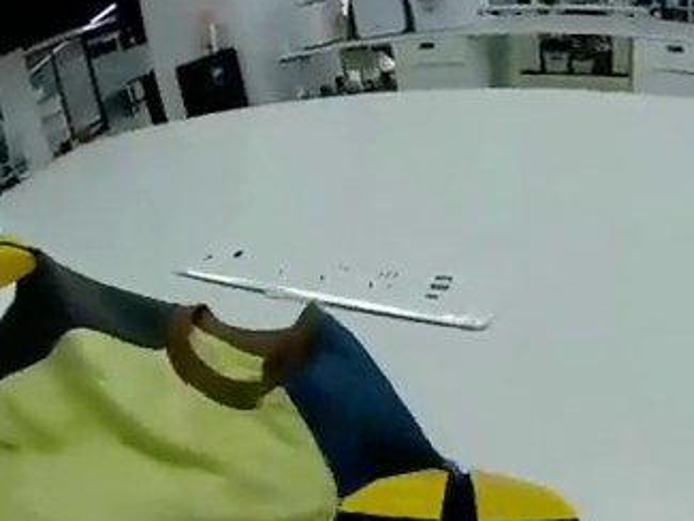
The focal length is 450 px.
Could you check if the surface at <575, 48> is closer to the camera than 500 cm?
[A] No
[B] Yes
B
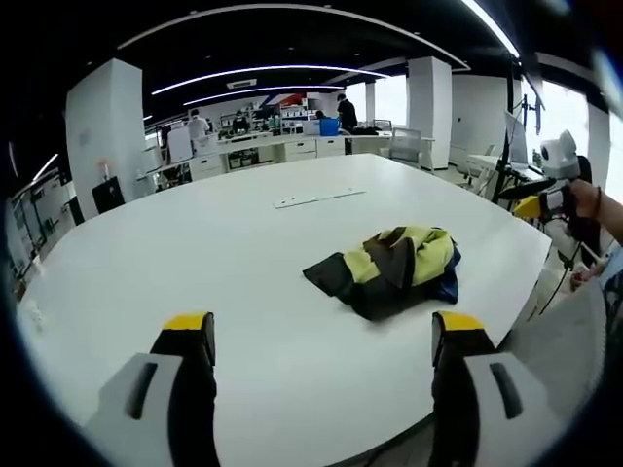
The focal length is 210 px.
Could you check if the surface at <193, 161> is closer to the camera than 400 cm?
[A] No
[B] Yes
B
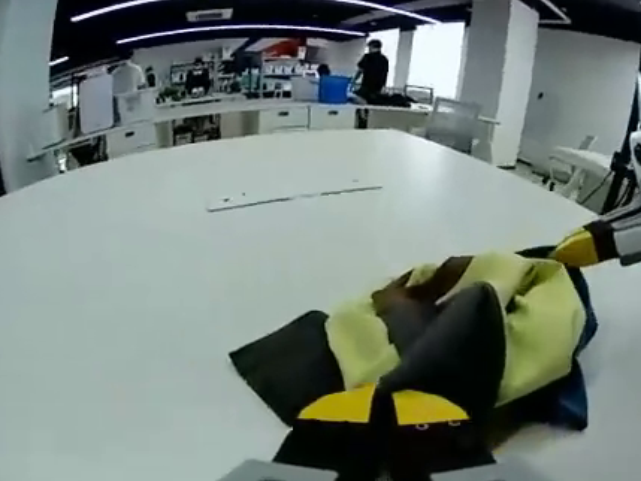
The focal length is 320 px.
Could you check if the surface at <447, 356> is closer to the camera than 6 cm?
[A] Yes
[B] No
B
